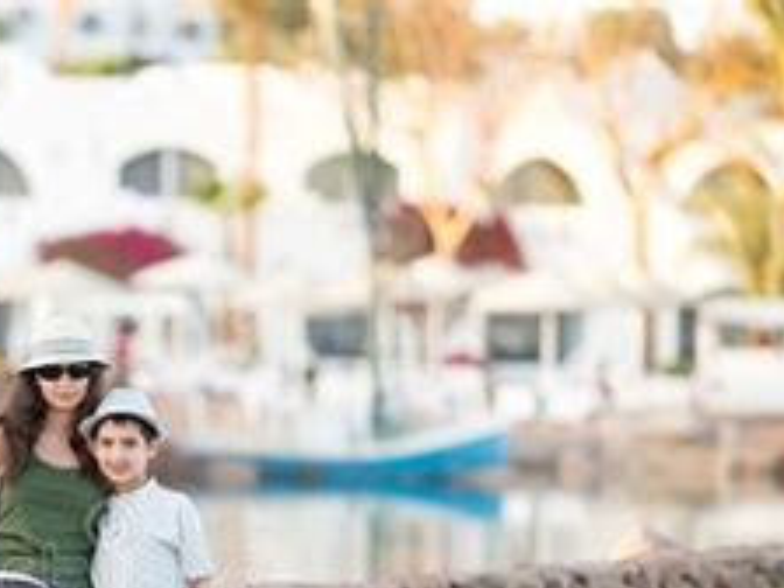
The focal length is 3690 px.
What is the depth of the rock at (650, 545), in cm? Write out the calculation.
Endpoints: (614, 556), (684, 544)
Real size: about 35.4 cm
Size in pixels = sqrt((684 - 614)^2 + (556 - 544)^2) = 71 px
Distance from the camera = focal length * real size / size in pixels = 3690 * 35.4 / 71 = 1839.8 cm
